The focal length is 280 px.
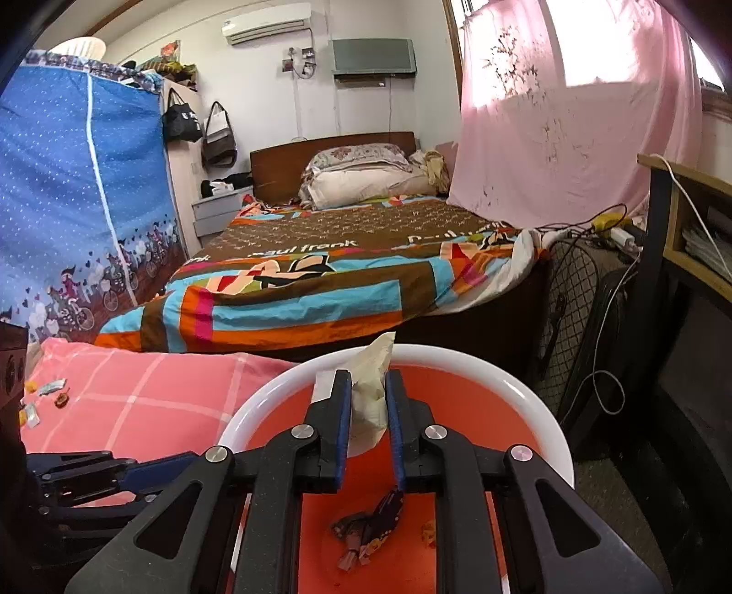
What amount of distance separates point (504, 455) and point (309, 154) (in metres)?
2.410

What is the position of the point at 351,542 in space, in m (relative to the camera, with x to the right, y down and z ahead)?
(-0.017, 0.351, 0.307)

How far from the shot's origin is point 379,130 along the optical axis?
2.114 metres

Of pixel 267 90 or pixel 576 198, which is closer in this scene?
pixel 576 198

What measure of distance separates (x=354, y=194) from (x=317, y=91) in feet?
3.901

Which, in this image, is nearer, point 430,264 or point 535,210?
point 430,264

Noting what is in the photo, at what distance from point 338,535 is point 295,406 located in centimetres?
25.8

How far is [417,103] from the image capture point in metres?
1.965

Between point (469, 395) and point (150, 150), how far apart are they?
191.4 centimetres

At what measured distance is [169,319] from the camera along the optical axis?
0.498 m

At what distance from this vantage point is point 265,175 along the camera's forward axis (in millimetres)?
2074

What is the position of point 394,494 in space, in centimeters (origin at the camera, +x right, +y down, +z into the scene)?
(5.0, 30.0, 37.1)

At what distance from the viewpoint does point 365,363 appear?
125 millimetres

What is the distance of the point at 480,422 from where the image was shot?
0.810ft

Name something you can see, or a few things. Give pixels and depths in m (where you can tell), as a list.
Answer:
- beige paper packet (371, 393): 0.111 m
- desk (686, 220)
- bin (510, 404): 0.217 m
- colourful cover (320, 274): 0.632 m

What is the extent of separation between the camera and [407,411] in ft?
0.288

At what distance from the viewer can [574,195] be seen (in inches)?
28.36

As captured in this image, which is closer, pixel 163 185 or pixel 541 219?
pixel 541 219
